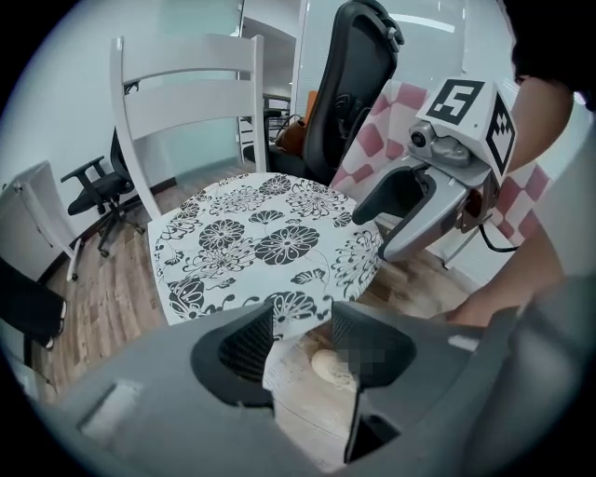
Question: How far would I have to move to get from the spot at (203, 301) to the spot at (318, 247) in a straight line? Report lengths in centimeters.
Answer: Just about 17.9 centimeters.

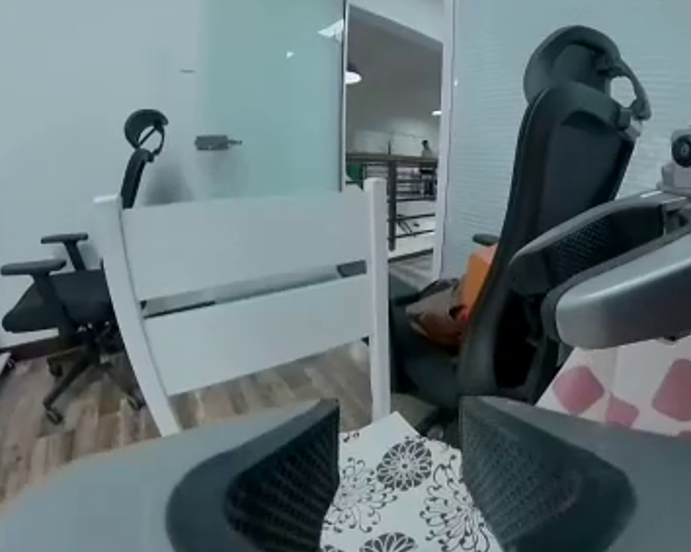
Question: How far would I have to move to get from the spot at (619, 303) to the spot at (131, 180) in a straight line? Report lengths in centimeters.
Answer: Just about 128.6 centimeters.

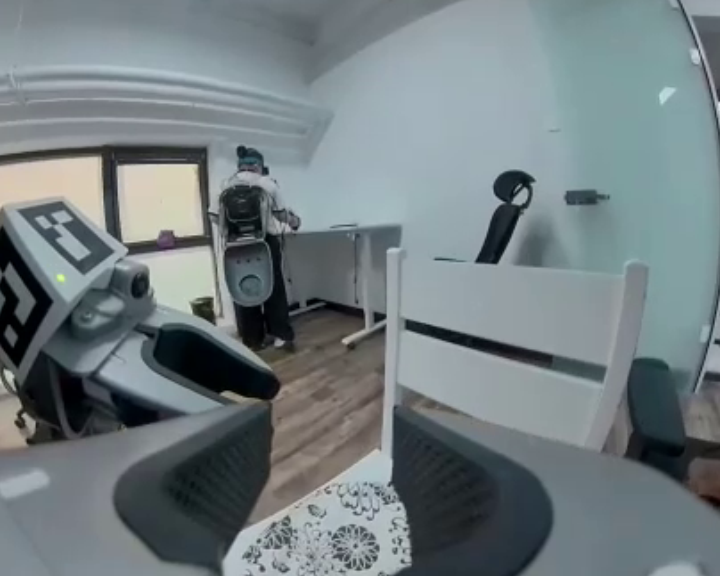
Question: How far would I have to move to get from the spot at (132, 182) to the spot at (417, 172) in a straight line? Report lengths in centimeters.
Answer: Just about 240.6 centimeters.

